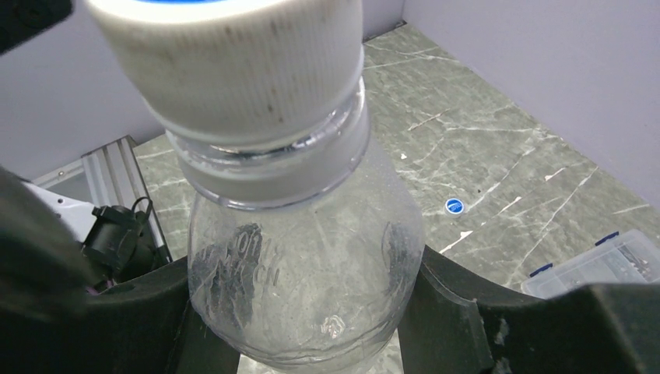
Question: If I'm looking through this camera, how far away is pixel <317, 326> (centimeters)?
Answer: 8.0 cm

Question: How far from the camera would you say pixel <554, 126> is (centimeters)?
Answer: 63.8 cm

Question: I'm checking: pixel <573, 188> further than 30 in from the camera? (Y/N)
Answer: N

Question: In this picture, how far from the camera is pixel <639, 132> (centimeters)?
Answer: 51.8 cm

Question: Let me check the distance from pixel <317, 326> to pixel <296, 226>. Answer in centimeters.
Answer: 2.5 cm

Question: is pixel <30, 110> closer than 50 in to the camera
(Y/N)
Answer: Y

